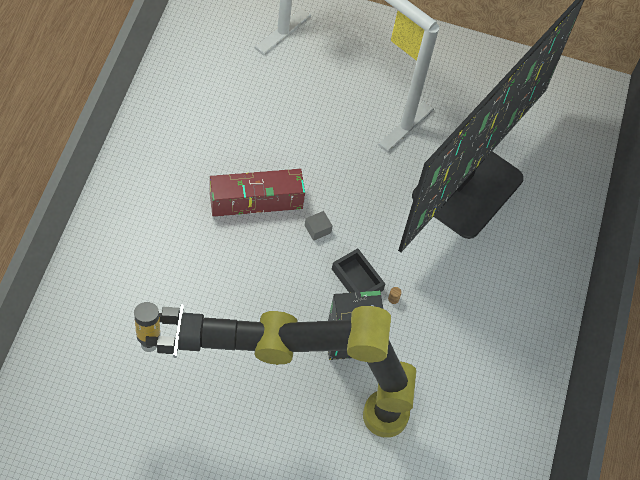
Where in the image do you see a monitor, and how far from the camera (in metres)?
(468, 155), 2.466 metres

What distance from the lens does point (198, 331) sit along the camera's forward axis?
2194 mm

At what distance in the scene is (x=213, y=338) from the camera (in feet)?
7.176

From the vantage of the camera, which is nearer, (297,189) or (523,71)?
(523,71)

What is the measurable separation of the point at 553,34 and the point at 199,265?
2.791 ft

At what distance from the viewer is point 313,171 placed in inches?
105.87

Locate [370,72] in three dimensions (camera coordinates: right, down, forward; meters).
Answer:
(0.116, -0.383, 2.830)

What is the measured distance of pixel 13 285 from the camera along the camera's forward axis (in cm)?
233.0

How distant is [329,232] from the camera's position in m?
2.611

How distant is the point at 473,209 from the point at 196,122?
0.636 meters

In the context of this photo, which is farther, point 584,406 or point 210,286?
point 210,286

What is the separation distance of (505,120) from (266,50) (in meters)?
0.598

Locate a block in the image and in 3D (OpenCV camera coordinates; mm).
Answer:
[318, 225], at (-3, -30, 2589)

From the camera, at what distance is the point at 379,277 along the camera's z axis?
8.344 feet

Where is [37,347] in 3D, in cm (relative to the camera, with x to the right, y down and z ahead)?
(-55.7, 21.2, 243.8)

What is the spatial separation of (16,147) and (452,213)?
1403 millimetres

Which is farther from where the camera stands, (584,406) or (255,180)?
(255,180)

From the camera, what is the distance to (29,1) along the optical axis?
145.90 inches

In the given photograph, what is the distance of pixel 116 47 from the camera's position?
8.519ft
